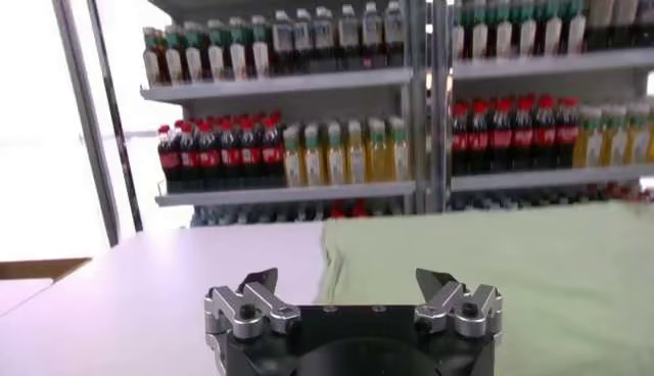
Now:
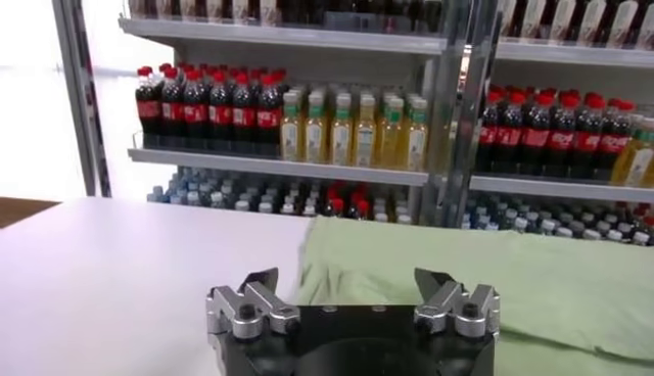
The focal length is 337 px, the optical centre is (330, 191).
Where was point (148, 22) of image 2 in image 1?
[164, 89]
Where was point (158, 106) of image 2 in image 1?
[178, 157]
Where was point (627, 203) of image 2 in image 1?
[597, 185]
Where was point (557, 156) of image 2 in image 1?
[523, 151]
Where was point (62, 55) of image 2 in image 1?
[82, 125]
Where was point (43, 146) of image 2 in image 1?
[67, 209]
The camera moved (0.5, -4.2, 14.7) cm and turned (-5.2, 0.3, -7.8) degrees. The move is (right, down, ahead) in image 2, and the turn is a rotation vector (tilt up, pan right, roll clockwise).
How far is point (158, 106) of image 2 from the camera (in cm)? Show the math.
Match in image 1: (178, 157)
Lens distortion: small
Corrected for the turn = (178, 157) rotated by (5.2, -0.3, 7.8) degrees = (182, 105)
Disparity in x = 182 − 158 = 24 px
Pixels from centre = 182 − 330 = -148 px
Depth = (focal length × move right − pixels from centre × move ahead) / disparity = (337 × 0.5 − (-148) × 14.7) / 24 = (168.5 − (-2175.6)) / 24 = 2344.1 / 24 = 97.7 cm
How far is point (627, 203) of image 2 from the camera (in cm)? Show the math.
Match in image 1: (597, 185)
Lens distortion: small
Corrected for the turn = (597, 185) rotated by (5.2, -0.3, 7.8) degrees = (595, 191)
Disparity in x = 595 − 627 = -32 px
Pixels from centre = 595 − 330 = 265 px
Depth = (focal length × move right − pixels from centre × move ahead) / disparity = (337 × 0.5 − 265 × 14.7) / (-32) = (168.5 − 3895.5) / (-32) = -3727 / (-32) = 116.5 cm
